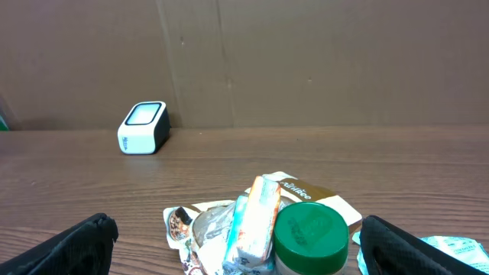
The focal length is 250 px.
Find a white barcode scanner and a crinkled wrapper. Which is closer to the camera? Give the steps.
White barcode scanner: at (143, 127), depth: about 54.7 cm
Crinkled wrapper: at (198, 228), depth: about 30.1 cm
Compare the depths: 30.1 < 54.7
Answer: crinkled wrapper
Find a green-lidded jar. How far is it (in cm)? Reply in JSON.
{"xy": [310, 234], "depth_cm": 21.2}
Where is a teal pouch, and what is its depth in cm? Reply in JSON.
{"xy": [458, 248], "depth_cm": 24.5}
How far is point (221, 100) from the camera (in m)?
0.635
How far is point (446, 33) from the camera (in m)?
0.468
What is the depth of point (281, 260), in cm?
21.0
